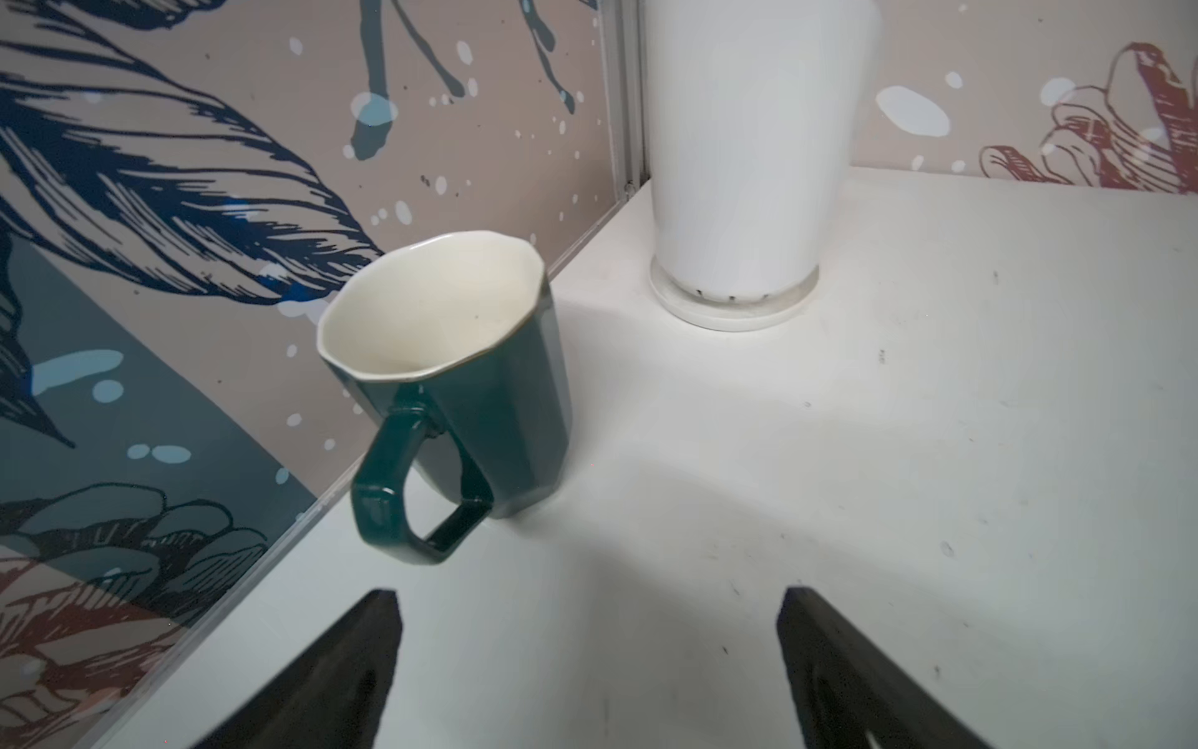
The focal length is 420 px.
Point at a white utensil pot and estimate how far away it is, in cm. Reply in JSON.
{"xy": [737, 163], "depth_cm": 21.7}
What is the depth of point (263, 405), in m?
0.241
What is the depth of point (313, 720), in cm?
6.7
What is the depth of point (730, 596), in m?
0.175
